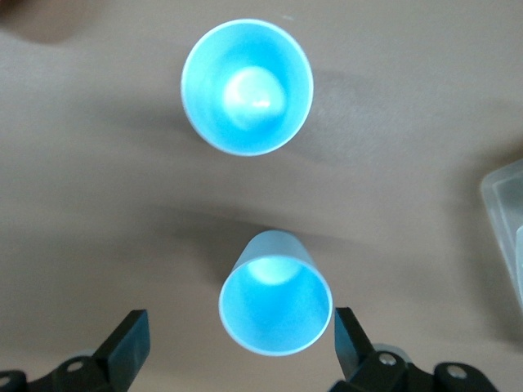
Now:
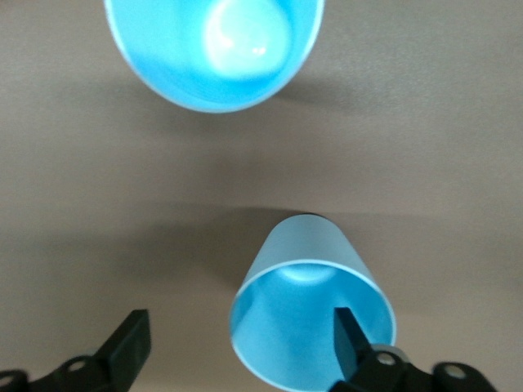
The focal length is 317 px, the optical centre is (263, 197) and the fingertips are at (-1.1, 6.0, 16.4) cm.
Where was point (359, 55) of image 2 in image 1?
[330, 124]
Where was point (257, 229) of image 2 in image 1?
[239, 237]
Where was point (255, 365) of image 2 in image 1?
[236, 333]
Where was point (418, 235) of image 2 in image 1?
[356, 255]
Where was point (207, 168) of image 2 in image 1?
[206, 185]
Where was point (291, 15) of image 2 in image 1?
[287, 91]
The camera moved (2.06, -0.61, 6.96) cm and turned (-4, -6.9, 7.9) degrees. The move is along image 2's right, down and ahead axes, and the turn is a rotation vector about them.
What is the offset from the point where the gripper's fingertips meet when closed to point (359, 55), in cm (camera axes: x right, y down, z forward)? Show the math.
Same point in image 1: (330, 124)
Lens distortion: small
With the camera's turn undone = (330, 124) rotated by (4, 6.9, -7.9) degrees = (360, 86)
Disparity in y = 86 - 55 = 31 px
Pixels from centre = 86 - 197 = -111 px
Depth = (focal length * move down - pixels from centre * move ahead) / disparity = (317 * (-0.61) - (-111) * 6.96) / 31 = (-193.37 - (-772.56)) / 31 = 579.19 / 31 = 18.7 cm
Right of the camera = (x - centre x) * depth / focal length = (359 - 263) * 18.7 / 317 = 5.7 cm
Down from the camera = (y - centre y) * depth / focal length = (55 - 197) * 18.7 / 317 = -8.4 cm
From the fingertips = (right, down, depth) - fingertips = (5.7, -8.4, 18.7) - (-1.1, 6.0, 16.4) = (6.8, -14.4, 2.3) cm
If I closed now, would that point be between the fingertips? no
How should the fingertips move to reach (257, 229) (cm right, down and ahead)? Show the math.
Same point in image 1: (239, 237)
Lens distortion: small
With the camera's turn undone = (239, 237) rotated by (4, 6.9, -7.9) degrees = (281, 215)
Disparity in x = 281 - 257 = 24 px
Pixels from centre = 281 - 263 = 18 px
Depth = (focal length * move right - pixels from centre * move ahead) / disparity = (317 * 2.06 - 18 * 6.96) / 24 = (653.02 - 125.28) / 24 = 527.74 / 24 = 22.0 cm
Right of the camera = (x - centre x) * depth / focal length = (257 - 263) * 22.0 / 317 = -0.4 cm
Down from the camera = (y - centre y) * depth / focal length = (229 - 197) * 22.0 / 317 = 2.2 cm
From the fingertips = (right, down, depth) - fingertips = (-0.4, 2.2, 22.0) - (-1.1, 6.0, 16.4) = (0.7, -3.8, 5.6) cm
If I closed now, would that point be between the fingertips? no
